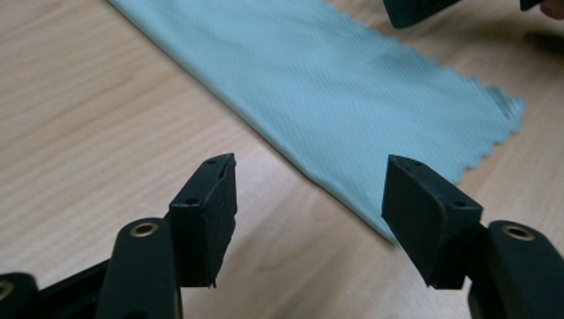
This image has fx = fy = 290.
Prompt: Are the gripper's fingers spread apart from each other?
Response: Yes, they are apart.

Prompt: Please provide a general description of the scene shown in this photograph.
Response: A light blue-green cloth with a zigzag-cut edge lies on a pale surface with a wood-grain pattern. Two black gripper fingers extend into the view from the lower left and lower right. Part of another dark object is visible at the top right.

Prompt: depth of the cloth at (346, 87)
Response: ~17.2 centimetres

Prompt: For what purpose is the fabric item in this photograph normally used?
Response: Wiping or cleaning surfaces.

